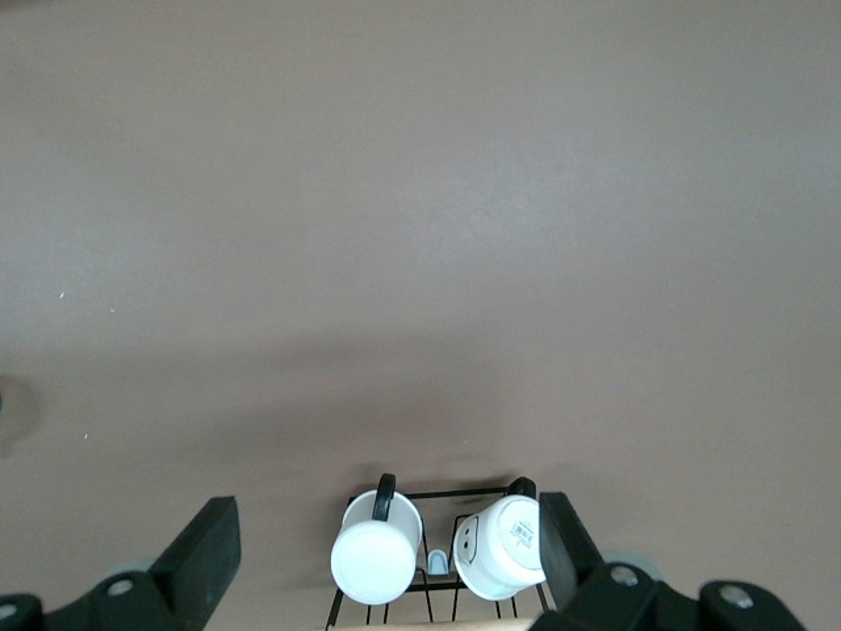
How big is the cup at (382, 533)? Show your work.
Real size ≈ 11.5 cm
Opposite edges: (359, 601), (397, 493)
Size in the image = √((397 - 359)² + (601 - 493)²) = 114 px
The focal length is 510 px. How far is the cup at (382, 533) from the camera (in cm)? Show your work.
Depth = focal length · real size / size in the image = 510 · 11.5 / 114 = 51.4 cm
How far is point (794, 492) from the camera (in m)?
0.65
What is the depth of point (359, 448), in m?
0.66
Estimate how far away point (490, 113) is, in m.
0.61
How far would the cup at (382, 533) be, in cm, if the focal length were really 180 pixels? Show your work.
Depth = focal length · real size / size in the image = 180 · 11.5 / 114 = 18.2 cm
